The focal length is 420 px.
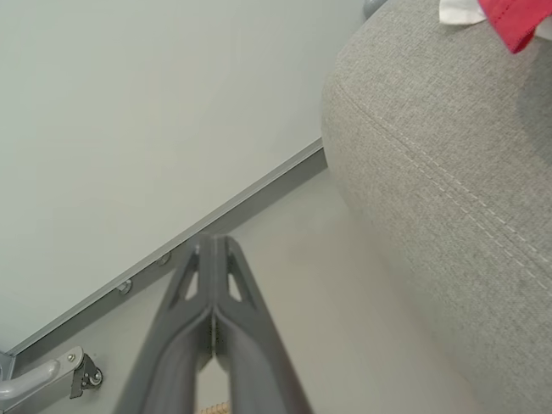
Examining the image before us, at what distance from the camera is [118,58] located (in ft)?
1.800

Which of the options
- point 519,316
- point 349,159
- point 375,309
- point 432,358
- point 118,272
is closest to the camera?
point 519,316

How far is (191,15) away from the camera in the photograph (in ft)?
1.806

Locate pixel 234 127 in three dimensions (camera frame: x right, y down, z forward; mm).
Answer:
(-66, -126, 665)

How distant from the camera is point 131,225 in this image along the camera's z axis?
0.708 meters

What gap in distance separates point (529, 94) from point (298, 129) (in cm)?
49.0

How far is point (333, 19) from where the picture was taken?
618 millimetres

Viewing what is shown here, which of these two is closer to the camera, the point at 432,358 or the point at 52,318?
the point at 432,358

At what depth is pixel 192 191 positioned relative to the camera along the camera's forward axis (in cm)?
70.8

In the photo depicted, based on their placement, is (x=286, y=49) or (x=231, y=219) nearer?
(x=286, y=49)

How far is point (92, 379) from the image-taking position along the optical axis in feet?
2.288

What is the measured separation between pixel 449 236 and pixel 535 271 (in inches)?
1.92

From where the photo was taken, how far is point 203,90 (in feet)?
2.015

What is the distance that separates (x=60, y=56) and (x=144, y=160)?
0.197 meters

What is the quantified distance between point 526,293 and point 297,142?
0.541 m

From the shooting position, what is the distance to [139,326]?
76.8 cm

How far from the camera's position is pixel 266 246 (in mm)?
736

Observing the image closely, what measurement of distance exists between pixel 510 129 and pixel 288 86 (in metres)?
0.463

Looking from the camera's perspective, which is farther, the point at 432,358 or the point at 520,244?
the point at 432,358

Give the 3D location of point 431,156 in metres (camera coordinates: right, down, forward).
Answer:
(0.088, -0.029, 0.259)

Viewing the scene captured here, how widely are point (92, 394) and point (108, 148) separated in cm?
45.8

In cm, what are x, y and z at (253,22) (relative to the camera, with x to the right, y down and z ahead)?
(-3.2, -25.6, 58.4)

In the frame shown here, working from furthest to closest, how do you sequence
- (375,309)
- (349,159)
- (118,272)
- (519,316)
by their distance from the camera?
(118,272)
(375,309)
(349,159)
(519,316)
